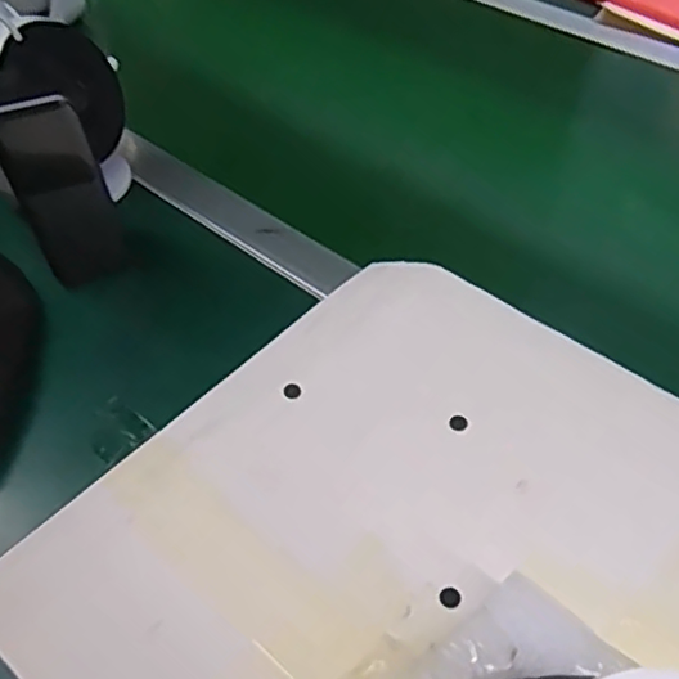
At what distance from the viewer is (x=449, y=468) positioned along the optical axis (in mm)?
401

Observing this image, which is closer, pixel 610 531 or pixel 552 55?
pixel 610 531

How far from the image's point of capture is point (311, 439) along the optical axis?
41.6 centimetres

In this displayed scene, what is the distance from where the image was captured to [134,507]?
38.7 centimetres

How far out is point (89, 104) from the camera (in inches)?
21.81

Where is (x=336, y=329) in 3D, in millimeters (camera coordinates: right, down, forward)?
(-2, -5, 476)

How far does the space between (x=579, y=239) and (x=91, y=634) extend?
4.464 feet

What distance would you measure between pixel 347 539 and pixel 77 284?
0.895 feet

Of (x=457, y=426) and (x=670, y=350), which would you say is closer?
(x=457, y=426)

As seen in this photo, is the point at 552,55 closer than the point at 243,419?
No

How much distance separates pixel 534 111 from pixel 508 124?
68 millimetres

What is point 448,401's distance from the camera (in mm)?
431

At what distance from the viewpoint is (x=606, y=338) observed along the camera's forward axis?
1.493m

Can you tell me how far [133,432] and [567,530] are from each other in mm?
252

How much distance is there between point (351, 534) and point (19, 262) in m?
0.323

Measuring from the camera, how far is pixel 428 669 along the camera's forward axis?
0.290 metres

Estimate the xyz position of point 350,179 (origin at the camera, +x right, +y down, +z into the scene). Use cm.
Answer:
(3.1, -41.7, 196.1)

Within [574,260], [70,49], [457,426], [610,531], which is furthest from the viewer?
[574,260]

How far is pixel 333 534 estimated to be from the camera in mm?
372

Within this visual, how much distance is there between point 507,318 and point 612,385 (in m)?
0.079

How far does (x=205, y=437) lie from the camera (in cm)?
41.9

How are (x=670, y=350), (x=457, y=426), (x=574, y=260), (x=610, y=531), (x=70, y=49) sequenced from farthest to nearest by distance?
(x=574, y=260) → (x=670, y=350) → (x=70, y=49) → (x=457, y=426) → (x=610, y=531)

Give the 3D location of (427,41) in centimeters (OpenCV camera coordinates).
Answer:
(19.7, -65.1, 166.0)
